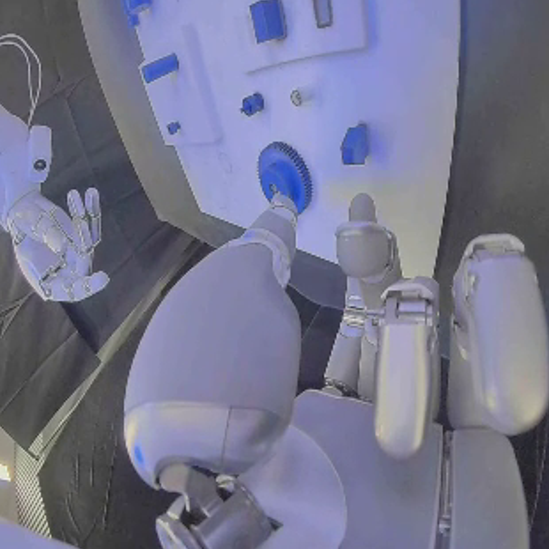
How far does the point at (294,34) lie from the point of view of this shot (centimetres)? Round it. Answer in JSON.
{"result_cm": 13}

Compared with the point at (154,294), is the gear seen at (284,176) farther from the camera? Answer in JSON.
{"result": false}

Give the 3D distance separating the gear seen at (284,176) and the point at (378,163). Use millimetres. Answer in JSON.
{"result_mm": 82}

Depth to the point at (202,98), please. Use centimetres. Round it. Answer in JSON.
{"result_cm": 22}

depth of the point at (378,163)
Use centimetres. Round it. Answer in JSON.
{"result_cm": 15}

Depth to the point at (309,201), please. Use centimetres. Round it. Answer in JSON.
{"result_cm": 21}

